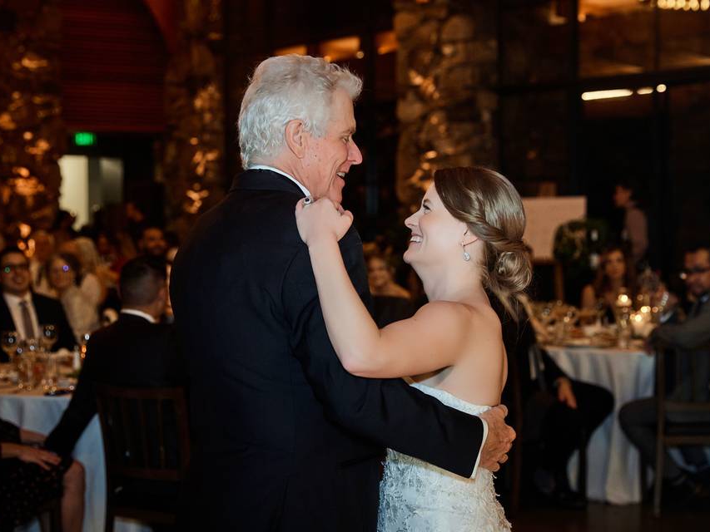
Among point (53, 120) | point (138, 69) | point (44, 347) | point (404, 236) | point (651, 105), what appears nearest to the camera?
point (44, 347)

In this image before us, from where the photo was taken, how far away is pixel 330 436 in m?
1.97

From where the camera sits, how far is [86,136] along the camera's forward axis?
16.1 metres

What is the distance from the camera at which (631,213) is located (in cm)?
930

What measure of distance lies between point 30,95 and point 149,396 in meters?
8.80

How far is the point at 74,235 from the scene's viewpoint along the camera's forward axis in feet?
38.4

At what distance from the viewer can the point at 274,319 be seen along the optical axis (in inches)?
76.1

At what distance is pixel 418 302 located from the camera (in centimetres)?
531

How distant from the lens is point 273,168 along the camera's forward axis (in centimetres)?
205

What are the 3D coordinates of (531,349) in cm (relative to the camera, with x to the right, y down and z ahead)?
(93, 44, 540)

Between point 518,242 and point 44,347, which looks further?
point 44,347

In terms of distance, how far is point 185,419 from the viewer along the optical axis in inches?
152

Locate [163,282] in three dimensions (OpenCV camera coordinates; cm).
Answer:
(-81, 7, 432)

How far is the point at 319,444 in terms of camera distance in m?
1.96

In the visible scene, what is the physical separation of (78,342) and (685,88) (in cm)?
571

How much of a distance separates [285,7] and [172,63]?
1727mm

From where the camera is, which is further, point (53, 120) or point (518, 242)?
point (53, 120)

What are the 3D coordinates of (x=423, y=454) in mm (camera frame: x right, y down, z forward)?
(130, 359, 1953)

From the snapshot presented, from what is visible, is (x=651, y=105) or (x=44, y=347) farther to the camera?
(x=651, y=105)

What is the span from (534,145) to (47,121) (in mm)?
5695

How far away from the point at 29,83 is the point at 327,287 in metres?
10.7

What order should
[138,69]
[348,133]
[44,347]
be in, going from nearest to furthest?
[348,133] < [44,347] < [138,69]

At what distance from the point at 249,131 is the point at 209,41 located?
1163cm
